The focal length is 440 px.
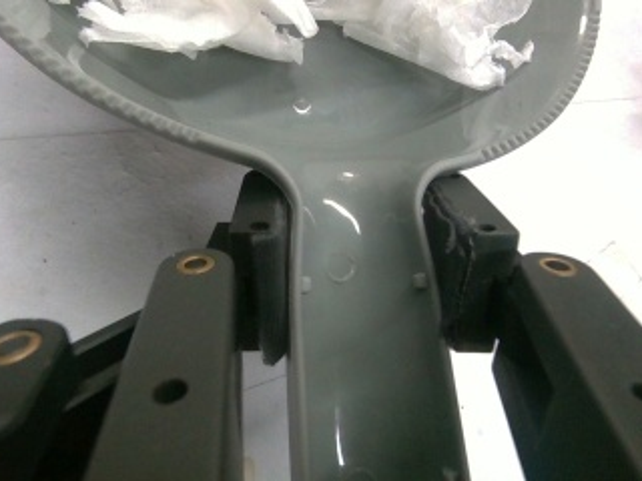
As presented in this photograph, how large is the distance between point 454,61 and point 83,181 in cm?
11.4

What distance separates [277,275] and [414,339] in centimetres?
2.9

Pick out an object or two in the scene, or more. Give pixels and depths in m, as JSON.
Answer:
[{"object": "paper", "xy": [299, 27], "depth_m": 0.117}]

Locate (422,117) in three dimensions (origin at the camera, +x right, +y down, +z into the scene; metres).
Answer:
(0.027, -0.032, 0.114)

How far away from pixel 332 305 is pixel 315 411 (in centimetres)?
2.0

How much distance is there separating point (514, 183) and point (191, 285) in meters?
0.18

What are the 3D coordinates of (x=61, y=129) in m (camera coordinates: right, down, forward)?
(-0.082, -0.035, 0.138)

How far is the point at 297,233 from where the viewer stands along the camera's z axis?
3.50 inches

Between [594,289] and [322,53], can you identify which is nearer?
[594,289]

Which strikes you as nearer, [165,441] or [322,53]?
[165,441]

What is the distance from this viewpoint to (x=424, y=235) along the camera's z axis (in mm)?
92

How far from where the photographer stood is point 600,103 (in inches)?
10.70

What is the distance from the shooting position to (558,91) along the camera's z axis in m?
0.11

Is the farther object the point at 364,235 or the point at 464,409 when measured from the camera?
the point at 464,409

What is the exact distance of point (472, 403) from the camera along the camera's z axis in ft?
0.50

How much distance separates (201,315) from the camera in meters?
0.07

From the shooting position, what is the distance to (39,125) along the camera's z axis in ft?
0.45

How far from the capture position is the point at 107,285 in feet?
0.41
